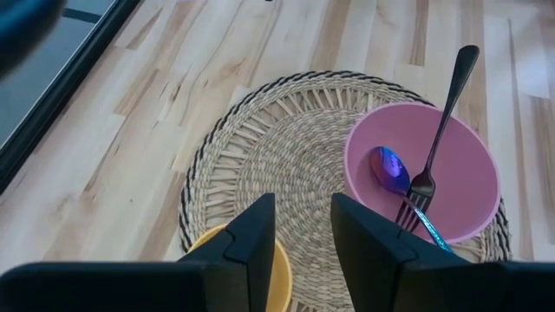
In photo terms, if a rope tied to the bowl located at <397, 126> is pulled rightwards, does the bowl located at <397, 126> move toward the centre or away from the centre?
Away from the centre
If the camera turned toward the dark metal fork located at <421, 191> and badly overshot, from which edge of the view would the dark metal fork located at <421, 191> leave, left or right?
Left
